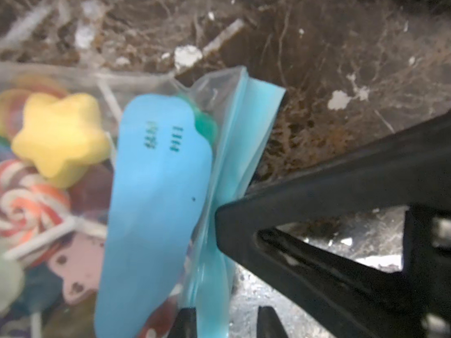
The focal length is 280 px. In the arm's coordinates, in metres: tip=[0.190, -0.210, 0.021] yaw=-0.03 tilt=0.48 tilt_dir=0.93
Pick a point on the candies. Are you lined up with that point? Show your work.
Candies: pixel (57, 138)
Spot straight below the gripper: (217, 306)
Gap right in the image ≈ -0.049 m
Gap up in the image ≈ 0.060 m
Image right, in the arm's axes = (cos(yaw), sin(yaw)) = (cos(-0.03), sin(-0.03)) = (1.000, -0.030)
Image up, in the arm's axes = (-sin(yaw), cos(yaw)) = (0.030, 1.000)
Move = gap right × image right + gap up × image up = -0.049 × (1.000, -0.030) + 0.060 × (0.030, 1.000) = (-0.047, 0.061) m
Goal = tip + move = (0.190, -0.210) + (-0.047, 0.061) = (0.143, -0.149) m
Distance to move = √((-0.047)² + 0.061²) = 0.077 m
Lined up (within 0.02 m)? 0.077 ≥ 0.02, so no
